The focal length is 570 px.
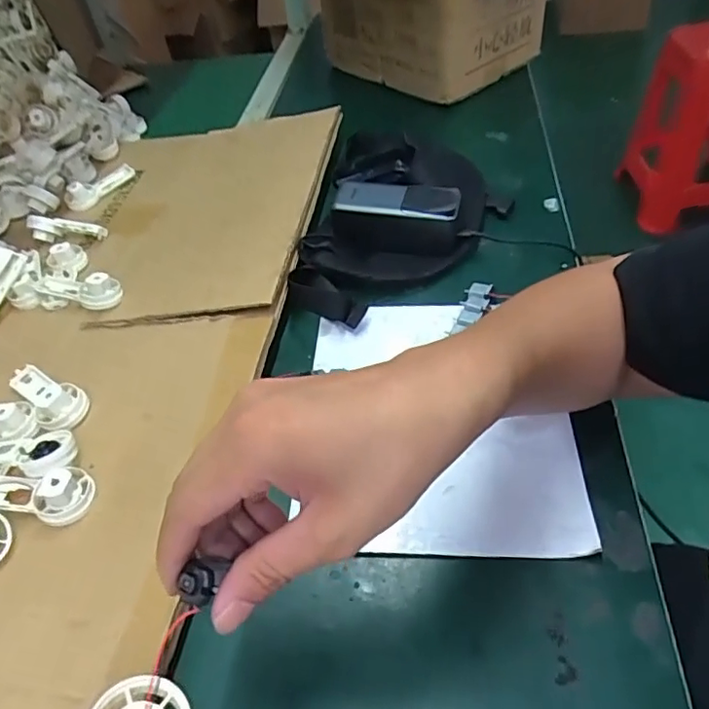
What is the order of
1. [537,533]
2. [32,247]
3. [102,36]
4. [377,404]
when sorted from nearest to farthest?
[377,404] → [537,533] → [32,247] → [102,36]

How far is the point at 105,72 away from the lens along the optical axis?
1.16m

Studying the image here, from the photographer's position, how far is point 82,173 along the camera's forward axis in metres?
0.77

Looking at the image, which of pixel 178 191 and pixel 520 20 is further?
pixel 520 20

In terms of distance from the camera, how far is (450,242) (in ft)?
1.93

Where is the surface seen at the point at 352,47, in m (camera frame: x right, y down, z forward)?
(-0.004, -0.469, 0.864)

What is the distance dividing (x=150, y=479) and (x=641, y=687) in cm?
33.5

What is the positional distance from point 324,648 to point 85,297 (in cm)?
39.8

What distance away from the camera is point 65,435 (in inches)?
17.26

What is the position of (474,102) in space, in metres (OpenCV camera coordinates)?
(0.185, -0.387, 0.868)

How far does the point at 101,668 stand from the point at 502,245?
48.5 centimetres

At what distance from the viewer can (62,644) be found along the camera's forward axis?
0.34m

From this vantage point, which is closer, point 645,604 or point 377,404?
point 377,404

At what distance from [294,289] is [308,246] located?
7.4cm

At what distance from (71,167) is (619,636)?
792mm

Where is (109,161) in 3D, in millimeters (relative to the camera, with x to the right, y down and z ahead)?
(-341, -270, 800)

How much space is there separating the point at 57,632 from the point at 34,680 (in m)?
0.03

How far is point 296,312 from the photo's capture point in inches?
20.87

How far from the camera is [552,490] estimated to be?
40.7 centimetres

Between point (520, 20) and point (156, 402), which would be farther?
point (520, 20)

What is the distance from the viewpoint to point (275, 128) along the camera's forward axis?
0.75 meters

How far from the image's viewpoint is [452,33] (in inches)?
31.92

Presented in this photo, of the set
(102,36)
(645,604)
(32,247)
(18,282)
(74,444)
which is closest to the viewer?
(645,604)
